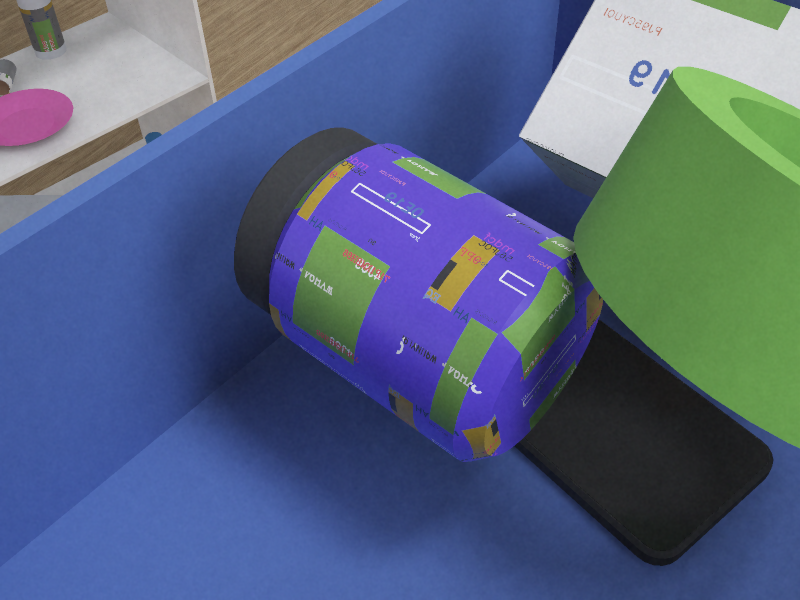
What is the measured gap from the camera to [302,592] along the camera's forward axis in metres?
0.318

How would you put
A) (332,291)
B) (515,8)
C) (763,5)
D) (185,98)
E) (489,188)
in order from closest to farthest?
(332,291) < (763,5) < (515,8) < (489,188) < (185,98)

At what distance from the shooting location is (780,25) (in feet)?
1.001

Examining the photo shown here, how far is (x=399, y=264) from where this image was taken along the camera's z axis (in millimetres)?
249

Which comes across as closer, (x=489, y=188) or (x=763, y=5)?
(x=763, y=5)

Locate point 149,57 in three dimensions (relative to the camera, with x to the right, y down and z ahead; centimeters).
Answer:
(-43.7, -42.3, 163.4)

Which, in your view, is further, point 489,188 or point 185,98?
point 185,98

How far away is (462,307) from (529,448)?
0.123 metres

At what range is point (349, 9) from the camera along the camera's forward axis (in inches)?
91.03

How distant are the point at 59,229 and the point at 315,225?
0.079 meters

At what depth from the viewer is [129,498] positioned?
0.344m

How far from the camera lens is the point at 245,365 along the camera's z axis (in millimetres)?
387

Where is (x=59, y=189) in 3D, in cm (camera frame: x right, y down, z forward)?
(-67.2, -21.8, 184.8)

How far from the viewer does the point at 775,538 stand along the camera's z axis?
327mm

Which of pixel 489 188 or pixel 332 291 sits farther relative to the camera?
pixel 489 188

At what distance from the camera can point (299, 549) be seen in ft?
1.078

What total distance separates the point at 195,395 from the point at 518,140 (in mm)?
220

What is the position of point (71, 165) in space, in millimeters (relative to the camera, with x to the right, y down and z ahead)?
(-670, -274, 1911)

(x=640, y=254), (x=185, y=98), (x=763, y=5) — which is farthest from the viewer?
(x=185, y=98)

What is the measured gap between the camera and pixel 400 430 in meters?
0.362

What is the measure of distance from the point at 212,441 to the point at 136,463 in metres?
0.029

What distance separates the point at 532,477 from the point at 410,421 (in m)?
0.101

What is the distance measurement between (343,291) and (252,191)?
98 millimetres
